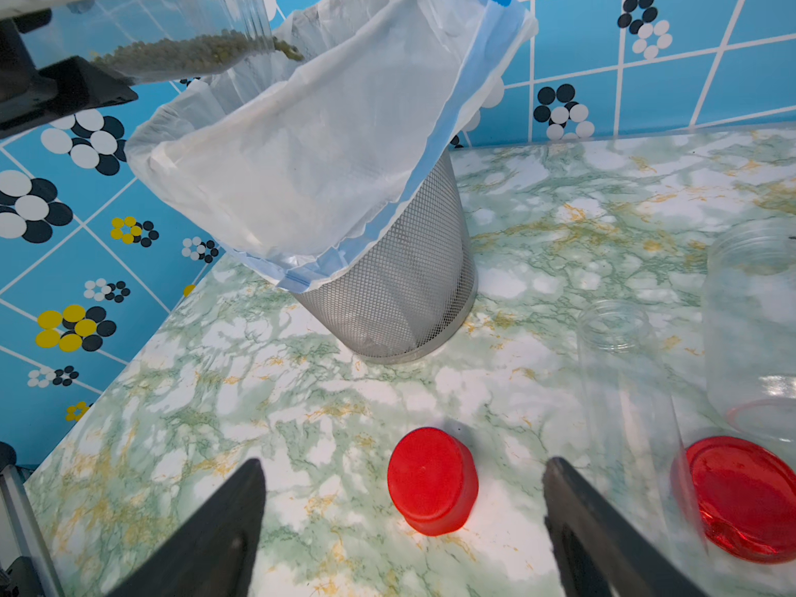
Tell me the distance between the camera and the wider jar @ (783, 329). [m] Number only. Answer: 0.269
What width must the gripper clear to close on the red lid @ (432, 479)? [m] Number only. Answer: 0.071
I'm wondering how far the red lid @ (432, 479) is from the white bag @ (291, 154). [m] Number only. Answer: 0.236
Tell me the distance from the viewpoint to the red lid @ (432, 479). [m] Number only. Answer: 0.265
